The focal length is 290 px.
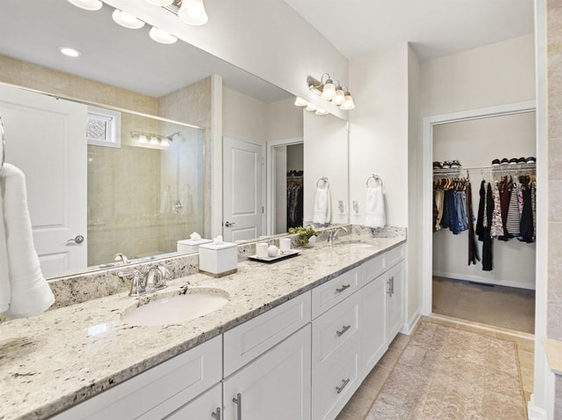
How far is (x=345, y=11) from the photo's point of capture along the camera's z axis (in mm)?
2270

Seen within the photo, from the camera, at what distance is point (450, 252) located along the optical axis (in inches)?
176

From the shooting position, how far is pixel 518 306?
11.0 ft

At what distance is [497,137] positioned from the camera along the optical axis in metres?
4.03

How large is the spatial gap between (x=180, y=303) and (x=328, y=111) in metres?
2.16

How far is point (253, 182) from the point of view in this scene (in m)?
2.00

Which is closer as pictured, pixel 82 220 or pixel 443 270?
pixel 82 220

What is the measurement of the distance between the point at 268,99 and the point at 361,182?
4.65 ft

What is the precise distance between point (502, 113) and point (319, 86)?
1780 millimetres

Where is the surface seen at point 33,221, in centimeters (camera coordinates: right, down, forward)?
(-86, 4, 102)

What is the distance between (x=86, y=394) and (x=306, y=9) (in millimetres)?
2580

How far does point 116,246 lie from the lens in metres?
1.27

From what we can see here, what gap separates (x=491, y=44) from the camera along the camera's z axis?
9.17 ft

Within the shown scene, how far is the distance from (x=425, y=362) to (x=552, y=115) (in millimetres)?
1856

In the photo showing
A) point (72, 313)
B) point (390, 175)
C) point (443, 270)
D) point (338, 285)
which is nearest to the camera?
point (72, 313)

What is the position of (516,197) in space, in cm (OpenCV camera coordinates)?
(296, -15, 368)

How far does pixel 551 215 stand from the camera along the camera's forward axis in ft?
4.93

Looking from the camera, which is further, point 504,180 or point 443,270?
point 443,270

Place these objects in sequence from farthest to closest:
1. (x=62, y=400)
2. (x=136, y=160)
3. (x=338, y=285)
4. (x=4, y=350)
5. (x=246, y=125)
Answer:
(x=246, y=125)
(x=338, y=285)
(x=136, y=160)
(x=4, y=350)
(x=62, y=400)

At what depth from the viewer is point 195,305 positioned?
1250mm

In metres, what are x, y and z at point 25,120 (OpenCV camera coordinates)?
(-0.88, -0.31, 1.00)

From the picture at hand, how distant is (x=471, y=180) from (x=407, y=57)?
2412mm

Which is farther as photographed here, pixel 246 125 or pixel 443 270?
pixel 443 270
